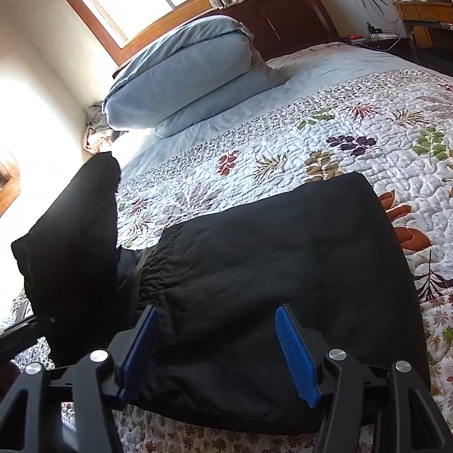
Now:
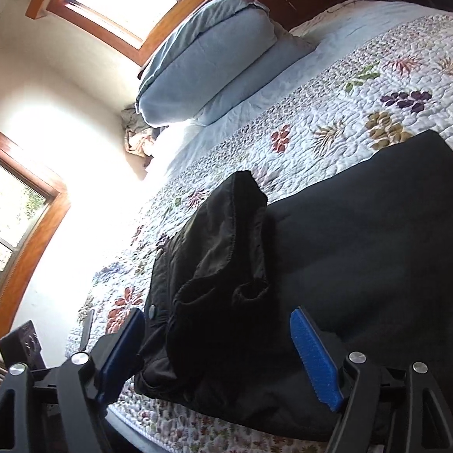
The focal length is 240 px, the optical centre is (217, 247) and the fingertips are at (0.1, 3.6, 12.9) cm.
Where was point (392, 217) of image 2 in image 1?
[298, 240]
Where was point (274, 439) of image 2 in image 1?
[186, 431]
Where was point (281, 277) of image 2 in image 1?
[193, 281]
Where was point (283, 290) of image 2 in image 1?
[199, 291]
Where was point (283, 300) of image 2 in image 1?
[197, 300]
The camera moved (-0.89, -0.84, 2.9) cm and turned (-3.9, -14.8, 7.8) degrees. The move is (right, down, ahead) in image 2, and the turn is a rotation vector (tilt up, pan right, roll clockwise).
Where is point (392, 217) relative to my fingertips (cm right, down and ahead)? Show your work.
In image 1: (298, 240)
Lens distortion: too large to triangulate
Depth ≈ 12.1 cm
Right of the camera ≈ 11.0 cm
Down from the camera ≈ -1.9 cm
Offset = (right, down, depth) - fingertips = (11.0, -1.9, 12.1) - (0.1, 3.6, 12.9) = (10.9, -5.5, -0.8) cm
Between the fingers? no
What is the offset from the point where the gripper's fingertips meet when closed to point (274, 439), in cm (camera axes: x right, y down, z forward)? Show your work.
In image 1: (186, 431)
Lens distortion: too large to triangulate
Depth ≈ 15.2 cm
Right of the camera ≈ 4.9 cm
Down from the camera ≈ 16.5 cm
Offset = (right, down, depth) - fingertips = (4.9, 16.5, 15.2) - (0.1, 3.6, 12.9) = (4.8, 12.9, 2.3) cm
Between the fingers? no
